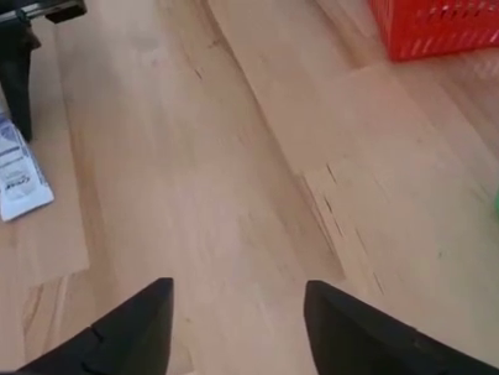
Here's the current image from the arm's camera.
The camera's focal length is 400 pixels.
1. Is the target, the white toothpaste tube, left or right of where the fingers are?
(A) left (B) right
(A) left
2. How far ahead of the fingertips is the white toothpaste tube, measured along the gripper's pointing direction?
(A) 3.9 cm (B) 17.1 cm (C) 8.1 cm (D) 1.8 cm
(B) 17.1 cm
